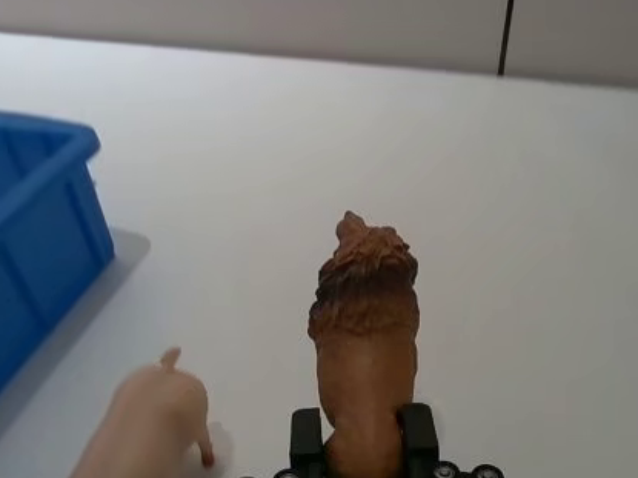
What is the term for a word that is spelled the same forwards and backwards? Such a word is called a palindrome.
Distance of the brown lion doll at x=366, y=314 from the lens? 16.8 cm
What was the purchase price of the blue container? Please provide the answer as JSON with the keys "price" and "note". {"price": null, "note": "The price cannot be determined from the photo."}
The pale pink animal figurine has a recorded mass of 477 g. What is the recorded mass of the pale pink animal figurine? 477 g
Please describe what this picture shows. The picture shows a brown animal figurine with a textured mane between two black gripper fingers above a white surface, with a pale pink animal figurine and part of a blue container to the left.
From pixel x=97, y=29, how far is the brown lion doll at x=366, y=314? 50.0 cm
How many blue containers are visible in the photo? There is one blue container visible.
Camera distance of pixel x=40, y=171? 26.6 cm
